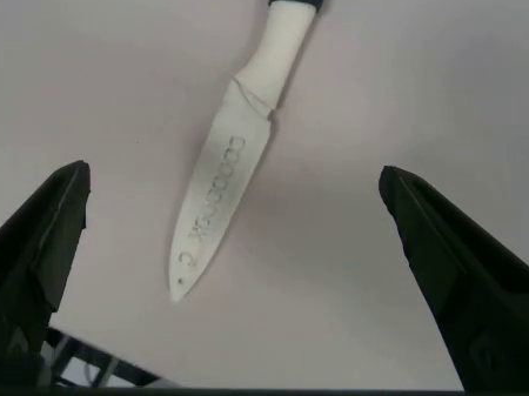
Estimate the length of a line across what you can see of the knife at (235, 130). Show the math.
Actual size: about 2.9 cm
Opposite edges: (213, 121), (266, 144)
Apparent size = sqrt((266 - 213)^2 + (144 - 121)^2) = 58 px
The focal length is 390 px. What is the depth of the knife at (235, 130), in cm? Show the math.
Distance from the camera = focal length * actual size / apparent size = 390 * 2.9 / 58 = 19.5 cm
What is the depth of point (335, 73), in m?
0.19
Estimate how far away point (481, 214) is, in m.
0.19
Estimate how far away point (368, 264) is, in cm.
20.0
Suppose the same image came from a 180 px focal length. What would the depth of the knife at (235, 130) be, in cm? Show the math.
Distance from the camera = focal length * actual size / apparent size = 180 * 2.9 / 58 = 9.0 cm
